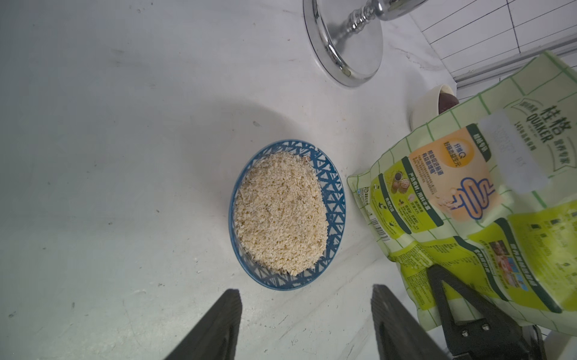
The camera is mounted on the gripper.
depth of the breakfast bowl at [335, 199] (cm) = 20.9
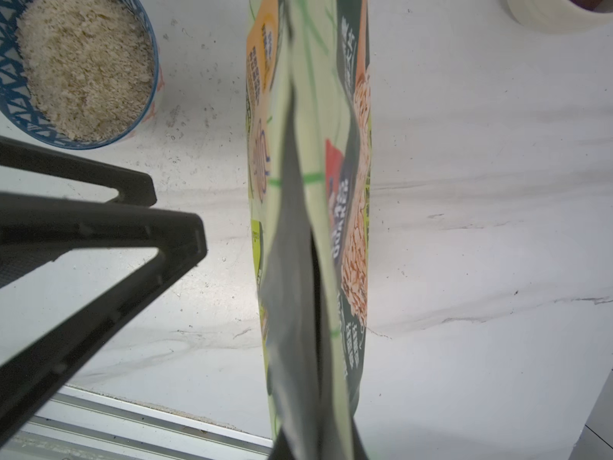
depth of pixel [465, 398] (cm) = 28.5
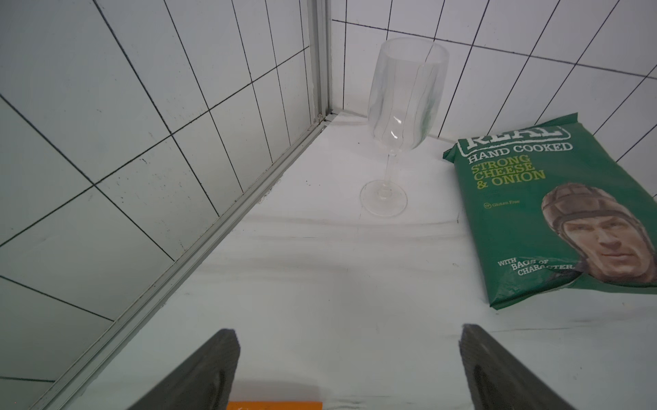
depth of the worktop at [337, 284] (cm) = 25.1
